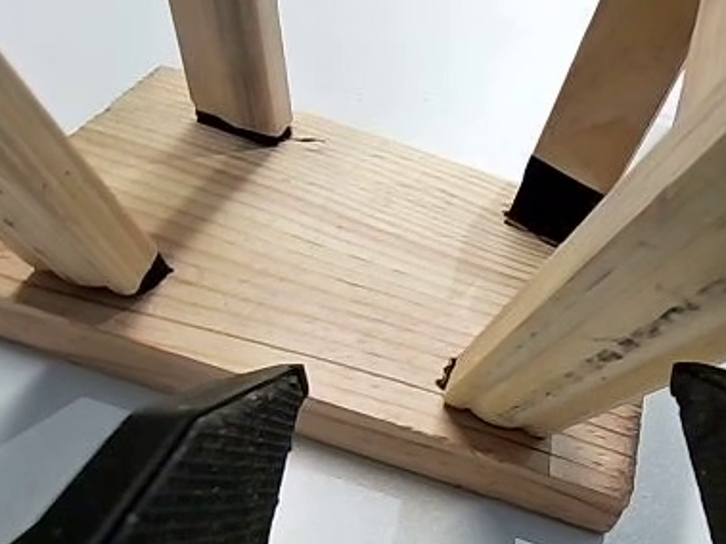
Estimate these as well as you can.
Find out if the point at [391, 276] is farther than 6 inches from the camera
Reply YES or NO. YES
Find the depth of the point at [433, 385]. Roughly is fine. Roughly 0.19 metres from the viewpoint.
